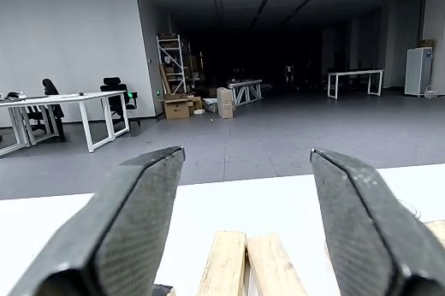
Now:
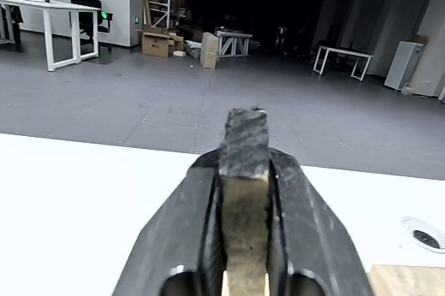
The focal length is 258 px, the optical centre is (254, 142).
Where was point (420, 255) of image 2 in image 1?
hidden
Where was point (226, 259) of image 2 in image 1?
on the gripper
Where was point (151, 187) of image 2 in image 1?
hidden
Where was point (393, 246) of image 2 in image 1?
hidden
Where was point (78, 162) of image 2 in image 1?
hidden
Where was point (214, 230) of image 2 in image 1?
on the gripper
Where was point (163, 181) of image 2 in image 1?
hidden
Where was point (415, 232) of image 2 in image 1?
hidden
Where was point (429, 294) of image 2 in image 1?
hidden
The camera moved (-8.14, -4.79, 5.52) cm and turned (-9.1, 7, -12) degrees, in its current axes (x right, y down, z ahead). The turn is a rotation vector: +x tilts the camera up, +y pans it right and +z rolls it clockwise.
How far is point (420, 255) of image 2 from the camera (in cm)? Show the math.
Match in image 1: hidden, so can't triangulate
Depth by eye ≈ 27.7 cm
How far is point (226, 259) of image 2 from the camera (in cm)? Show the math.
Match in image 1: it moves with the camera, so can't triangulate
Depth by eye ≈ 7.3 cm
